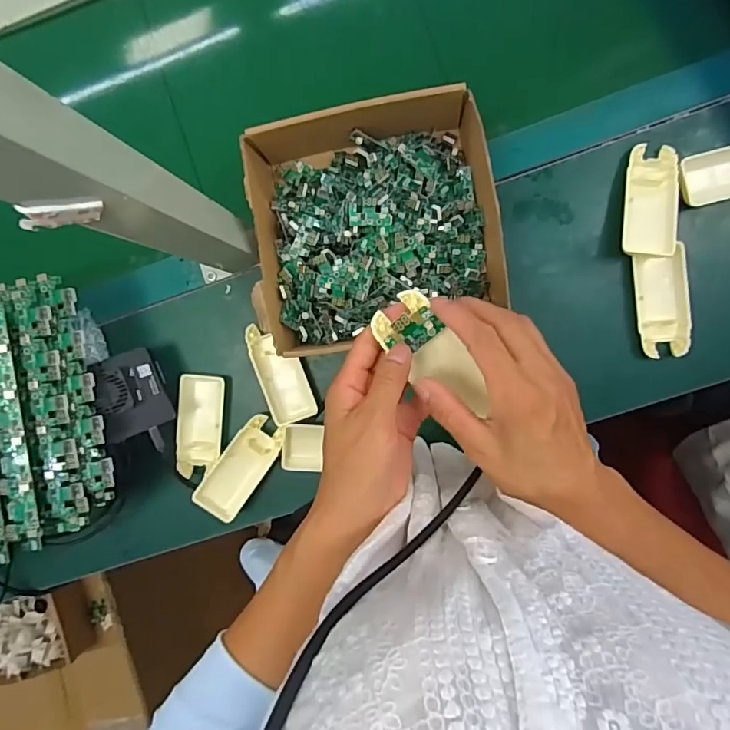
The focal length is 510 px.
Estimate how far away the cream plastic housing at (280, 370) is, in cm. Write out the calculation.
Edge pixels: (254, 324), (292, 424)
Actual size ≈ 10.9 cm
Size in pixels = sqrt((292 - 254)^2 + (424 - 324)^2) = 107 px
Distance from the camera = focal length * actual size / size in pixels = 510 * 10.9 / 107 = 52.0 cm
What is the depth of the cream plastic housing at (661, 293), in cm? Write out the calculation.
Edge pixels: (675, 245), (685, 355)
Actual size ≈ 10.3 cm
Size in pixels = sqrt((685 - 675)^2 + (355 - 245)^2) = 110 px
Distance from the camera = focal length * actual size / size in pixels = 510 * 10.3 / 110 = 47.8 cm
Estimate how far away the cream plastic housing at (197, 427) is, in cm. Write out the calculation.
Edge pixels: (197, 374), (190, 479)
Actual size ≈ 10.9 cm
Size in pixels = sqrt((197 - 190)^2 + (479 - 374)^2) = 105 px
Distance from the camera = focal length * actual size / size in pixels = 510 * 10.9 / 105 = 52.9 cm
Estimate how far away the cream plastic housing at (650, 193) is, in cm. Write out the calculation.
Edge pixels: (644, 143), (637, 255)
Actual size ≈ 10.4 cm
Size in pixels = sqrt((644 - 637)^2 + (255 - 143)^2) = 112 px
Distance from the camera = focal length * actual size / size in pixels = 510 * 10.4 / 112 = 47.4 cm
